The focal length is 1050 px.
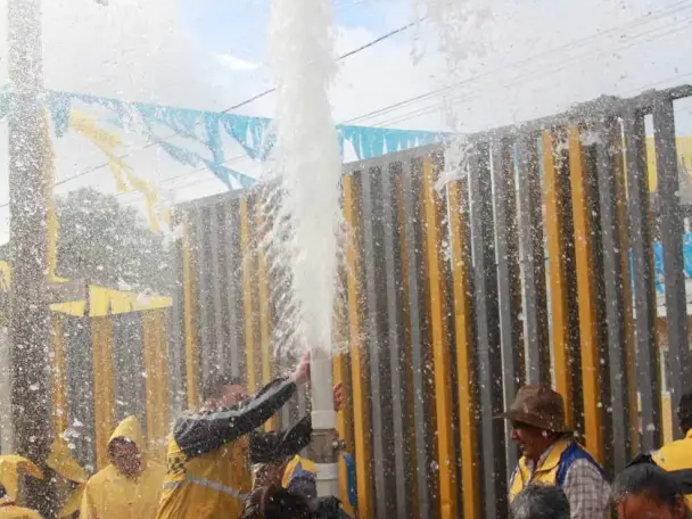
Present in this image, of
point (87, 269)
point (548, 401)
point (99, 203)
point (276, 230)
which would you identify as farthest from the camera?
point (99, 203)

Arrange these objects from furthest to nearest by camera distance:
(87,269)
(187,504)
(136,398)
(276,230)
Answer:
1. (87,269)
2. (136,398)
3. (276,230)
4. (187,504)

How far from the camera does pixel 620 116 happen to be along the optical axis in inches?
198

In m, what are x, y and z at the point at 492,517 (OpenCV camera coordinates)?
(0.74, 1.31, 5.32)

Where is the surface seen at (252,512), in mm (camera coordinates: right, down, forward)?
(-360, 973, 3986)

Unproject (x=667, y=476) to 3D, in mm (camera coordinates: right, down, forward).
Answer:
(1006, 681, 3332)

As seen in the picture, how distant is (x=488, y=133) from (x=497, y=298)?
2.77ft

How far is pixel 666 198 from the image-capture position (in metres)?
4.85

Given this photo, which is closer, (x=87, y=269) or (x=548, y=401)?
(x=548, y=401)

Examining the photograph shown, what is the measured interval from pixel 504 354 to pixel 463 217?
751 millimetres

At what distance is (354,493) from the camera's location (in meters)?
6.03

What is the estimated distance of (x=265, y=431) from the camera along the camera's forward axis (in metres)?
6.03

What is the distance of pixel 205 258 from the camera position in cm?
706

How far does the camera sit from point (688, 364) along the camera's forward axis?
15.8 ft

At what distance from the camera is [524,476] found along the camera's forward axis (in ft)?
14.8

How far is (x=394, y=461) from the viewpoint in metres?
5.82

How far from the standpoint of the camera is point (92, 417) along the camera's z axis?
8.09 metres

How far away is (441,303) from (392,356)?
0.44 m

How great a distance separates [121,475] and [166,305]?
1925 mm

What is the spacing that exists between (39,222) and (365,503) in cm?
321

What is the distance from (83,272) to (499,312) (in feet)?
16.8

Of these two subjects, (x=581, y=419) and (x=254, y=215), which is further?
(x=254, y=215)
